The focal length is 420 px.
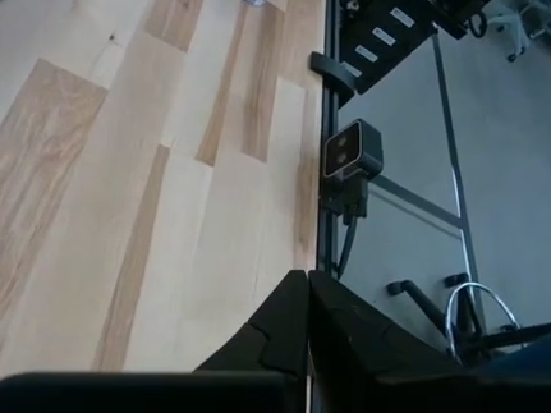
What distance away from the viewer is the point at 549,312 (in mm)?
2026

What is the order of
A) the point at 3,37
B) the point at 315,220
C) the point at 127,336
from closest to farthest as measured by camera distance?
the point at 127,336, the point at 3,37, the point at 315,220

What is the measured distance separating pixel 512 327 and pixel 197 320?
1.849 m

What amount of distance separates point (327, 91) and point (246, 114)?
12.5 cm

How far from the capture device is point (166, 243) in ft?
0.880

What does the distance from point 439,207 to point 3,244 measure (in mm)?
1921

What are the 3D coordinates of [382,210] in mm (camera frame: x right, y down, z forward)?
(437, 17, 1692)

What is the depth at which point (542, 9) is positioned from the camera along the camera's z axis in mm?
3148

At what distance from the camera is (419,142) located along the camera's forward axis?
2.075 m

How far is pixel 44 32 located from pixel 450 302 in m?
1.544

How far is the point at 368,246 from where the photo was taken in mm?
1560

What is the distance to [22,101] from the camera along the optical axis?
0.843 feet

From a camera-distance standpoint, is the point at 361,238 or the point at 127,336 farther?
the point at 361,238

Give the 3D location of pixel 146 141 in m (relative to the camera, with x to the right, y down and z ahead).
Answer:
(-0.092, -0.046, 0.294)

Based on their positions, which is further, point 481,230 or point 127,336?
point 481,230

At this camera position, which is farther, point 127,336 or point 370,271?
point 370,271

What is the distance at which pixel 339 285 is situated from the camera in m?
0.094

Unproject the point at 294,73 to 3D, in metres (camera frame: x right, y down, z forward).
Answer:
(0.020, -0.135, 0.427)

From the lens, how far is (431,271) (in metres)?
1.686

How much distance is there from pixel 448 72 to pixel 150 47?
105.34 inches

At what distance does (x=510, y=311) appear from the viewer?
1.857 metres

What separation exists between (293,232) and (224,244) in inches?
2.55

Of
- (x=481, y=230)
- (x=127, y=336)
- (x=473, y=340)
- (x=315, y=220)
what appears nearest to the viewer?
(x=127, y=336)
